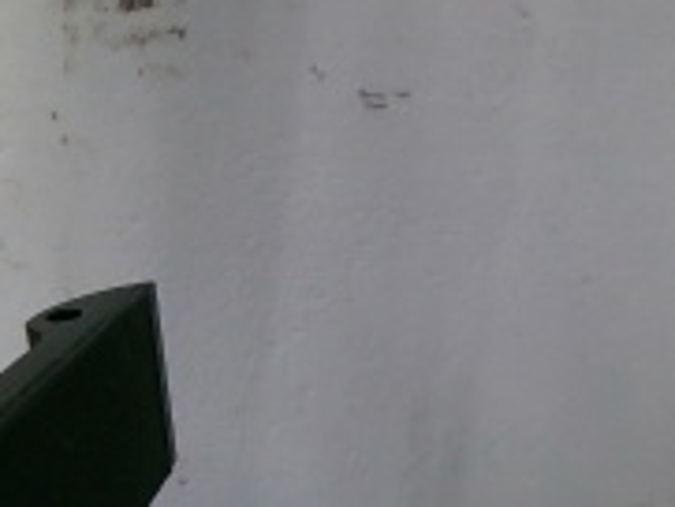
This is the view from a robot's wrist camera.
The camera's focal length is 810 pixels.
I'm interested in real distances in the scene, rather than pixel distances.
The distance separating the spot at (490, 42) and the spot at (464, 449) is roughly thirteen centimetres.
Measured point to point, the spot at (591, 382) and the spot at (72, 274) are eighteen centimetres apart.
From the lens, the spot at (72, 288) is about twenty-eight centimetres away.
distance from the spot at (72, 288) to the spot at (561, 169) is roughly seventeen centimetres
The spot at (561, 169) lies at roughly twenty-six centimetres from the camera.
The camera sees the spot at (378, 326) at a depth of twenty-seven centimetres.
